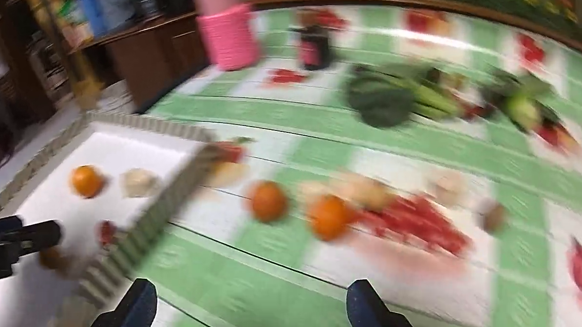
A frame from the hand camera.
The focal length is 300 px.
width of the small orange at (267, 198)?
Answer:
2.7 centimeters.
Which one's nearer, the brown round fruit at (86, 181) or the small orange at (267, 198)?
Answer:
The small orange.
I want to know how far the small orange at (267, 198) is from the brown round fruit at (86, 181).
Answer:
19.0 centimeters.
